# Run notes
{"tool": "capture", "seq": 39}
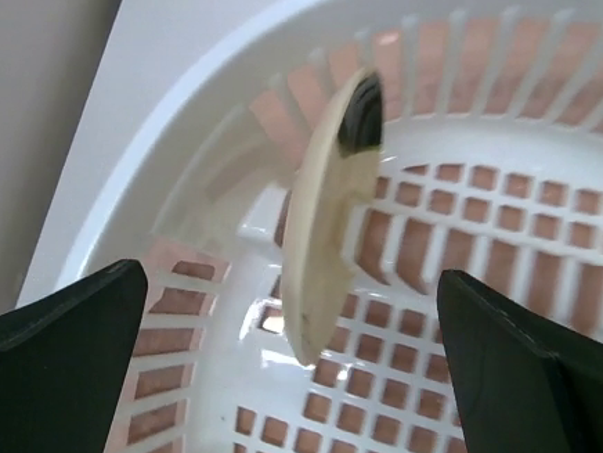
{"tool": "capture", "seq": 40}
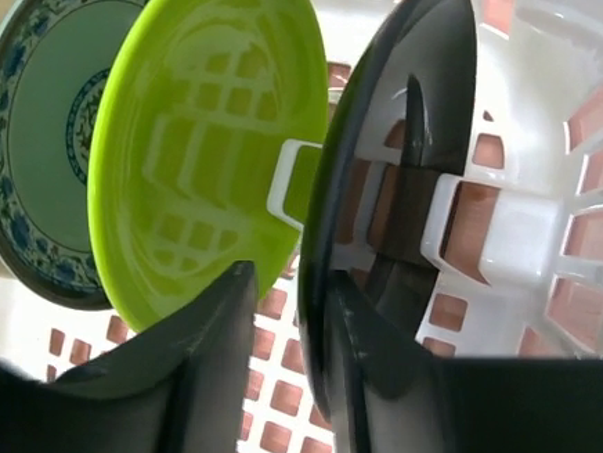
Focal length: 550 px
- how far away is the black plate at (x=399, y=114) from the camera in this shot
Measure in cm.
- The camera is 19.8 cm from the black plate at (x=399, y=114).
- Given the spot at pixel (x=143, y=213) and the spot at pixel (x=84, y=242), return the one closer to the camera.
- That's the spot at pixel (x=143, y=213).
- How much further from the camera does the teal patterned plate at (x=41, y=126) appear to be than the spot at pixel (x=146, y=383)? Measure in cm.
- 12.6 cm, approximately.
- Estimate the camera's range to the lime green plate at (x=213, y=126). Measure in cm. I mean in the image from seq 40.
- Around 19.7 cm.
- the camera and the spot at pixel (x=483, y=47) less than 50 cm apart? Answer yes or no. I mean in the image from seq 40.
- Yes
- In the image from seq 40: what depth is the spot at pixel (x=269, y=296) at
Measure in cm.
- Estimated at 28.7 cm.
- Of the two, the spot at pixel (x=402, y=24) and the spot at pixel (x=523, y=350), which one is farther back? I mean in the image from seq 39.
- The spot at pixel (x=402, y=24) is the more distant one.
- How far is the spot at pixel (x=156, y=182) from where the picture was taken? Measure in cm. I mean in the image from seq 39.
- About 23.0 cm from the camera.
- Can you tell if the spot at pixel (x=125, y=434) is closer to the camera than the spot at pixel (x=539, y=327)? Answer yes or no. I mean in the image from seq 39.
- No
